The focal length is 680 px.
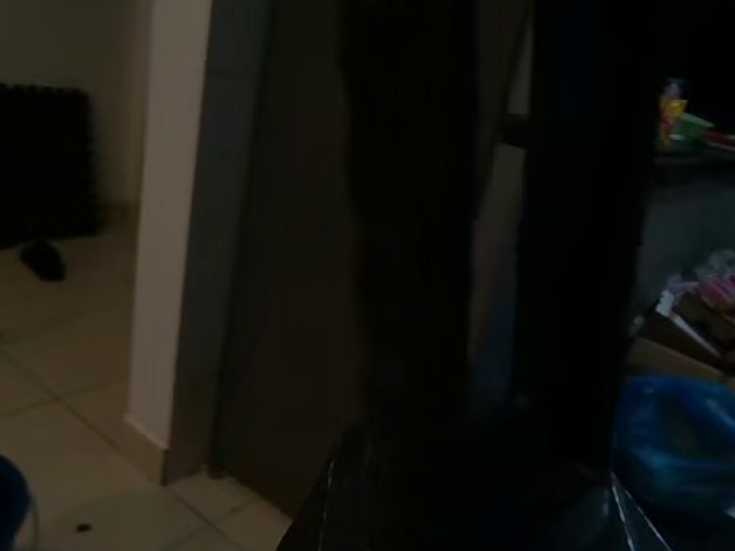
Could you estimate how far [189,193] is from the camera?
1.18 metres

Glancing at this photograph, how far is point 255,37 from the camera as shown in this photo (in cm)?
115.4

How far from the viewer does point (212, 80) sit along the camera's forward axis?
3.697ft

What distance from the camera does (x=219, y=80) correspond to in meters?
1.14
